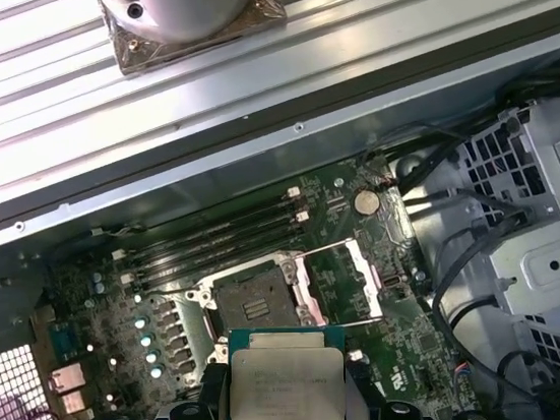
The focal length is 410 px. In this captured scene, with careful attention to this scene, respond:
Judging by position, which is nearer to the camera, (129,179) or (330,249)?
(129,179)

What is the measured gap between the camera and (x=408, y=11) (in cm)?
37.9

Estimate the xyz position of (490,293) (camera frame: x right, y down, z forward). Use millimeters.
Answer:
(177, 70, 343)

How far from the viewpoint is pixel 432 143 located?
1.172 feet

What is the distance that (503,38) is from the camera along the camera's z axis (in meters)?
0.196

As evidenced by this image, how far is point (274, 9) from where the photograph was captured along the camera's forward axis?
36.7cm

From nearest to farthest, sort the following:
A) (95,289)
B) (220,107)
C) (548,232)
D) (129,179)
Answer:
(129,179) → (548,232) → (95,289) → (220,107)

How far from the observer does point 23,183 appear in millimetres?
353

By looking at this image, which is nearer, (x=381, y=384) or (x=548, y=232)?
(x=548, y=232)

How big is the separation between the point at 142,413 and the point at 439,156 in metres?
0.324

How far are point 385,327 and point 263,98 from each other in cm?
22.3

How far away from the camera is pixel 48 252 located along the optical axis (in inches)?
10.91

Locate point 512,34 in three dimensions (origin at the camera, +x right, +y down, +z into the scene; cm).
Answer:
(10.9, -8.3, 19.6)

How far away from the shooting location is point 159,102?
0.366m

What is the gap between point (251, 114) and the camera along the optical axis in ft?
0.617

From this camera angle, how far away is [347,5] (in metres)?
0.380

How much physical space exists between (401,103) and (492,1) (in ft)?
0.871

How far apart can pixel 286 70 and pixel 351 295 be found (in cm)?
20.6

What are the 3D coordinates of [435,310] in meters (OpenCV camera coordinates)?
(0.120, 0.078, 0.313)

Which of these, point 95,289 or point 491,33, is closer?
point 491,33

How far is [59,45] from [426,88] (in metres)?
0.342

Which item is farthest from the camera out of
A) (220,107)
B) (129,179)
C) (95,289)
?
(220,107)

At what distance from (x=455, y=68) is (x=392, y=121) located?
0.084m
